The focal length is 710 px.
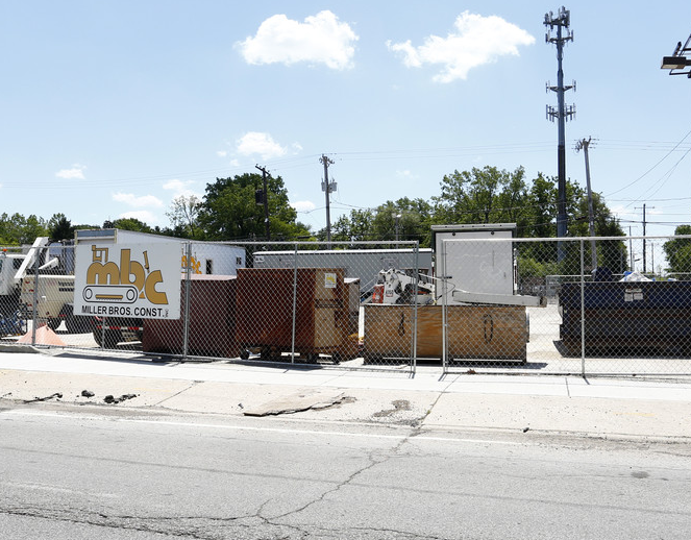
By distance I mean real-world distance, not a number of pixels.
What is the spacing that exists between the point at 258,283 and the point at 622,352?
740 cm

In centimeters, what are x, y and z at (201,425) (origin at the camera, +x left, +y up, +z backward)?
(169, -183, -848)

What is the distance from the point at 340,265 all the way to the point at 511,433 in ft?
101

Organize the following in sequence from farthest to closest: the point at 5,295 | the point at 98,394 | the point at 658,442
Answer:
the point at 5,295 → the point at 98,394 → the point at 658,442

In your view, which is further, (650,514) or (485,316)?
(485,316)

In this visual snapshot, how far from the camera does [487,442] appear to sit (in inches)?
302

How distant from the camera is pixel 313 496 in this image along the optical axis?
548 centimetres

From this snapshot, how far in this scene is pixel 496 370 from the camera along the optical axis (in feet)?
40.6

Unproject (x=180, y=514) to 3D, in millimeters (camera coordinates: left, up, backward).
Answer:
(1139, -1686, -5003)

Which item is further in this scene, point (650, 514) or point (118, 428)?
point (118, 428)

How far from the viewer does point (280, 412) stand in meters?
9.21

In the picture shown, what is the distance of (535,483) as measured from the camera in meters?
5.96

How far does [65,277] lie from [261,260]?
19.8 m

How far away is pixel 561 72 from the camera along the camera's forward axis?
6050cm

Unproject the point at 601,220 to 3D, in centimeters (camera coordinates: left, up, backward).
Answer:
(-2380, 462, -6609)

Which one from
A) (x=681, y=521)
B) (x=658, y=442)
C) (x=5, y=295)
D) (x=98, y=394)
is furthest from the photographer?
(x=5, y=295)

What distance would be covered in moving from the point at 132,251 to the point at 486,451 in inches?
354

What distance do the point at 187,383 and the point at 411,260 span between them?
854 inches

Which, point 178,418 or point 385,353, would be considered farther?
point 385,353

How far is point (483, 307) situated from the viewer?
42.8ft

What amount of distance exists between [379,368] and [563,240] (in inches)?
152

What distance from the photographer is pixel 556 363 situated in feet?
45.2

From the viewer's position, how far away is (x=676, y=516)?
508 centimetres
